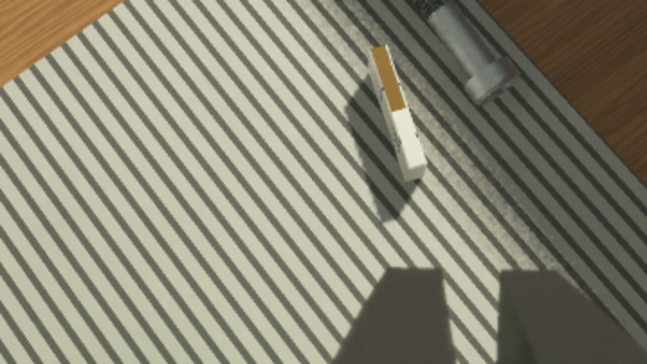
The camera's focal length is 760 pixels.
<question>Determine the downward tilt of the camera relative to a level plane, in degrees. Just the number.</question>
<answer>79</answer>
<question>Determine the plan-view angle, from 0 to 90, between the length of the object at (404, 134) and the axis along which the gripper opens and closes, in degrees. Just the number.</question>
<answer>71</answer>
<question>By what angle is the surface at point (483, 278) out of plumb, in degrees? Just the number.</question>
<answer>90</answer>
